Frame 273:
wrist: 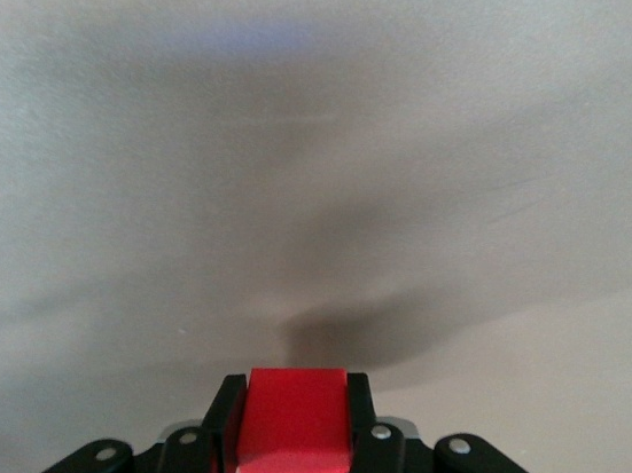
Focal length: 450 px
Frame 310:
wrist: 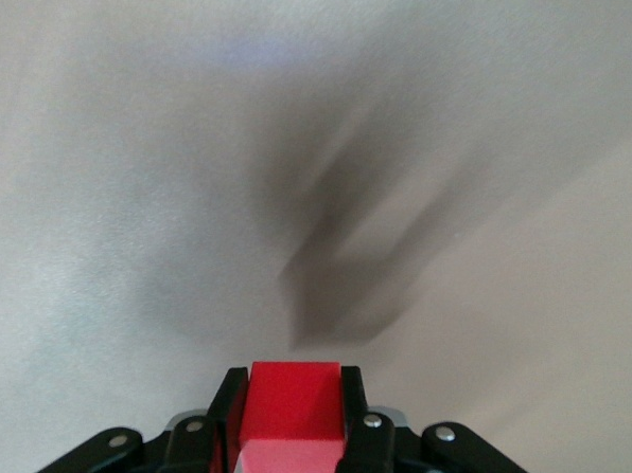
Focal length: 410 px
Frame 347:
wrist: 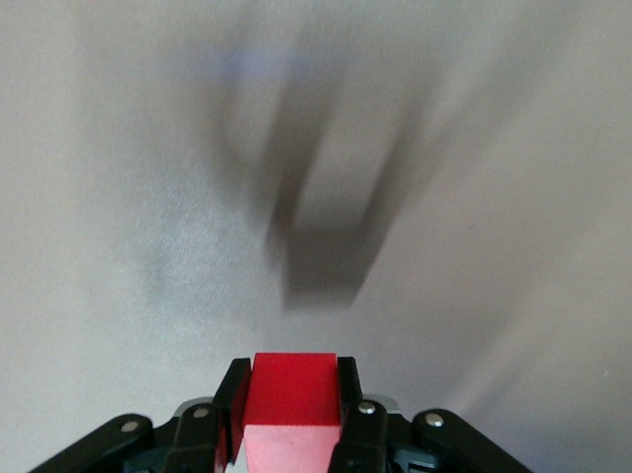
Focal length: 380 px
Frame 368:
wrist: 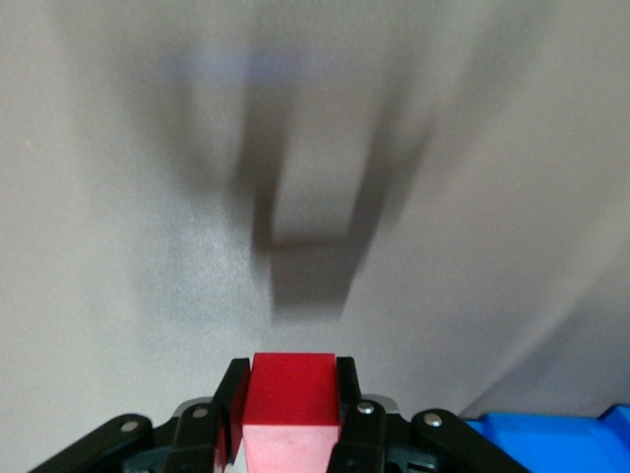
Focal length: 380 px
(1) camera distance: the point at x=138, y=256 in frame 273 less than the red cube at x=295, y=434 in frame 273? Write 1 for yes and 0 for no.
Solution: 0
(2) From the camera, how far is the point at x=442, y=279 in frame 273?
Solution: 16 centimeters
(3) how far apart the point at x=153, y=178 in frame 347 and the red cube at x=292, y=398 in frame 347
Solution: 10 centimeters
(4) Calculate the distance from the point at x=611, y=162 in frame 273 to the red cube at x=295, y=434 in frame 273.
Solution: 14 centimeters
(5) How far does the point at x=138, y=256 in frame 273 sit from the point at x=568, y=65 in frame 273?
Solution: 15 centimeters
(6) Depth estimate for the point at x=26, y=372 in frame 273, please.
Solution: 18 centimeters
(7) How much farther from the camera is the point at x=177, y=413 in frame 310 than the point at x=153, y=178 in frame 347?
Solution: 6 centimeters
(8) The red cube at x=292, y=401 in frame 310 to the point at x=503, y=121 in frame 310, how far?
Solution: 13 centimeters
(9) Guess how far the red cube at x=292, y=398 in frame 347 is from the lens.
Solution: 14 centimeters
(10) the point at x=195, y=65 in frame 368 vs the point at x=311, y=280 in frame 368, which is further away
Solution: the point at x=311, y=280 in frame 368
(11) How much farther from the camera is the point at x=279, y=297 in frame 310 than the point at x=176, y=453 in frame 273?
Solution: 7 centimeters
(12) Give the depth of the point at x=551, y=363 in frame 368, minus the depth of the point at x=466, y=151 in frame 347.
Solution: 8 centimeters
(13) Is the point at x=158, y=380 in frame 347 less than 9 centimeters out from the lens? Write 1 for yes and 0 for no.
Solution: 0
